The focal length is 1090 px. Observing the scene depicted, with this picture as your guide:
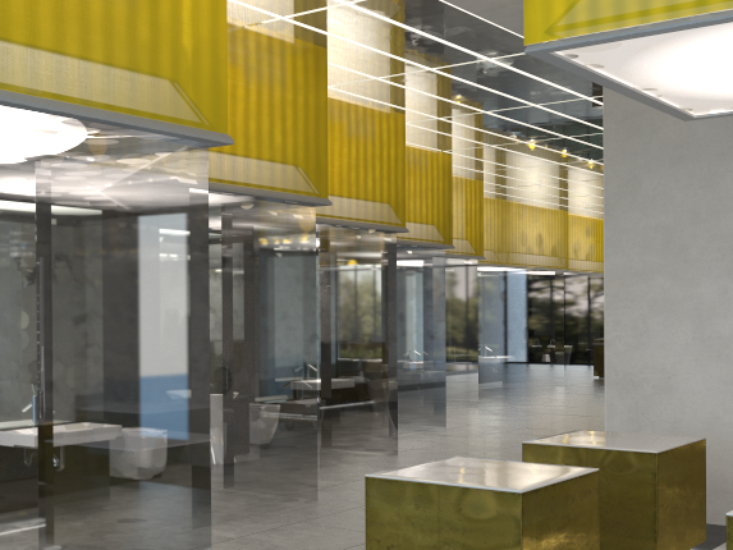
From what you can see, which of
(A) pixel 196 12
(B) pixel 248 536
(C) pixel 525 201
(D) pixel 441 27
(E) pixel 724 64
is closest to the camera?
(E) pixel 724 64

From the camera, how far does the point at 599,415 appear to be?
2772cm

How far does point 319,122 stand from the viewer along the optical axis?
14.3m

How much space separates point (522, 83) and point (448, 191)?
710cm

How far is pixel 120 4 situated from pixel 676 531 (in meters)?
7.17

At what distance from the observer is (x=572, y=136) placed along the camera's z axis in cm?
2259

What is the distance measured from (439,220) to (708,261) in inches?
421

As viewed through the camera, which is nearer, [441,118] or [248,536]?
[248,536]

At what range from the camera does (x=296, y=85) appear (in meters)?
13.9

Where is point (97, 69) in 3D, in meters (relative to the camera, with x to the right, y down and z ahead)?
(-1.95, -1.51, 7.86)

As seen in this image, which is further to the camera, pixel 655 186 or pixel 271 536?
pixel 655 186

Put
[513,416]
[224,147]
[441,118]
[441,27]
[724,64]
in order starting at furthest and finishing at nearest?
[513,416]
[441,118]
[441,27]
[224,147]
[724,64]

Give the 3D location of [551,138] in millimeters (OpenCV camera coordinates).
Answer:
(3560, -2677, 22915)

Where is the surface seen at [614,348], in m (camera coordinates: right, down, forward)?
(2.93, 0.91, 14.07)

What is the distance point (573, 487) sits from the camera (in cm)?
894

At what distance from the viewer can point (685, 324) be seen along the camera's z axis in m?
13.7

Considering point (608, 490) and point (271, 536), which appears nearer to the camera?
point (608, 490)

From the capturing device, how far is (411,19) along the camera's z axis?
43.8ft

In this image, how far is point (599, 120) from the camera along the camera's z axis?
2092cm

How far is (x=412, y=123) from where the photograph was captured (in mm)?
20460

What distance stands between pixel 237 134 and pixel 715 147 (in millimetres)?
5462

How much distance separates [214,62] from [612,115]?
661 centimetres

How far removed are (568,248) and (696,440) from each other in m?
28.1
